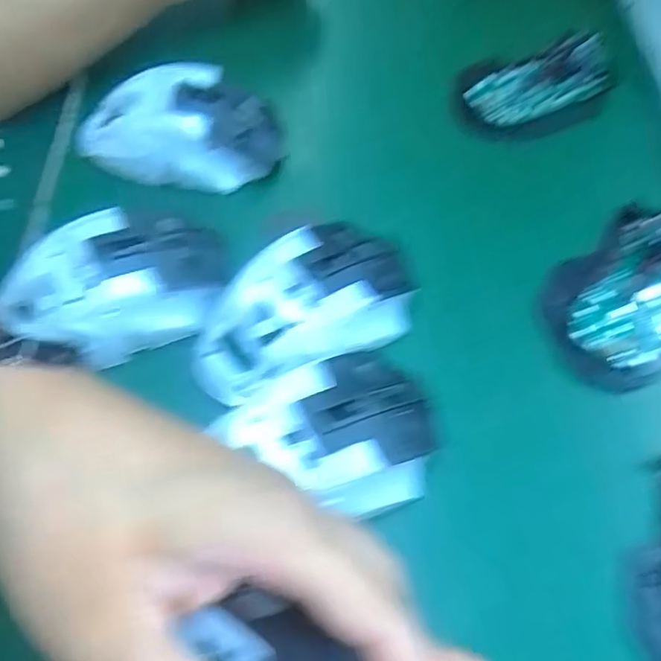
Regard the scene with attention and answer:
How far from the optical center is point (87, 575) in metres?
0.128

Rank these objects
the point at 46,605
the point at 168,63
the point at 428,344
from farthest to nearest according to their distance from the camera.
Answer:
the point at 168,63 > the point at 428,344 > the point at 46,605

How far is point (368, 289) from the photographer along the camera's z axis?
10.57 inches

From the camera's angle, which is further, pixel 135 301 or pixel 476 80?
pixel 476 80

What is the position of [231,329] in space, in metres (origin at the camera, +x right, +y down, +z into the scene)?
(-0.046, -0.001, 0.270)

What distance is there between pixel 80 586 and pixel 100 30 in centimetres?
32.8

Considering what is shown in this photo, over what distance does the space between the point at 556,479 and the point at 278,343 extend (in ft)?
0.473

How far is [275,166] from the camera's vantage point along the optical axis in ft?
1.102

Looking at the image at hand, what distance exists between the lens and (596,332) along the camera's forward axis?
0.296m

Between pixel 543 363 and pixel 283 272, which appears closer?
pixel 283 272

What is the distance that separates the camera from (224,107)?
0.328 meters

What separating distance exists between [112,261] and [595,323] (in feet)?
0.786

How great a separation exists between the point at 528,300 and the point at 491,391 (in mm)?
60

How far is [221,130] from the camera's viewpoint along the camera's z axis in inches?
12.75

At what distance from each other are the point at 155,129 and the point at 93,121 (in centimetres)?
5.4

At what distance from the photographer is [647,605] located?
0.780 ft

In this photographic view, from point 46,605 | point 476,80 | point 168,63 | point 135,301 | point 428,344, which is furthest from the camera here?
point 476,80

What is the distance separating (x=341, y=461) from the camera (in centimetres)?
22.7

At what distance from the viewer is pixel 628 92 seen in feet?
1.295

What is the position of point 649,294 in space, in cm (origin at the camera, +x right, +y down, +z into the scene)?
(16.8, -1.9, 30.6)

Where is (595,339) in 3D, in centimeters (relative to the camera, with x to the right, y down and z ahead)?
(13.5, 0.4, 29.5)

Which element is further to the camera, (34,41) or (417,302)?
(34,41)

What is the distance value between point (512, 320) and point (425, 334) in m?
0.052
